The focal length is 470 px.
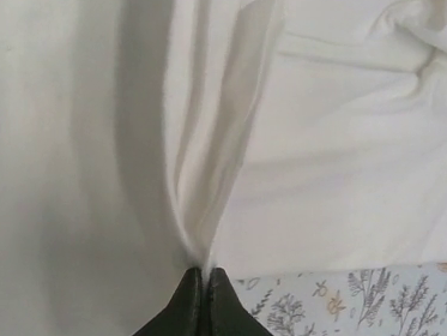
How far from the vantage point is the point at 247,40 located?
207mm

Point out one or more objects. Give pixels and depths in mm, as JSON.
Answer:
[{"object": "cream-white t-shirt", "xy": [6, 140], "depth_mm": 176}]

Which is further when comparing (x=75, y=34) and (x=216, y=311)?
(x=75, y=34)

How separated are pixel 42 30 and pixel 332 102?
14.2 cm

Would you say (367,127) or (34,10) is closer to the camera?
(34,10)

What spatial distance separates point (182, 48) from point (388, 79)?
129 millimetres

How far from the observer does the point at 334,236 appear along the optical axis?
263 millimetres

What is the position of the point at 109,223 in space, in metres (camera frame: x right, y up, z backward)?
(-0.047, -0.023, -0.192)

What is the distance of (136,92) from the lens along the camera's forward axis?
0.617ft

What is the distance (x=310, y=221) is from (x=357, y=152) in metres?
0.046

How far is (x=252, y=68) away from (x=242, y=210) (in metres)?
0.069

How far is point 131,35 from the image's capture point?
18.9 centimetres

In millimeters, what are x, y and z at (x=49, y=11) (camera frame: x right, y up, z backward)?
(-65, 58, -179)

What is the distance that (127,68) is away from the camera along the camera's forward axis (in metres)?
0.189

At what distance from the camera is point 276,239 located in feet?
0.803

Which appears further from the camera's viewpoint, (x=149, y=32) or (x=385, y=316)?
(x=385, y=316)

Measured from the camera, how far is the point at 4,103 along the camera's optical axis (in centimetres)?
17.5

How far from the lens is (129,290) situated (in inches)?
7.66
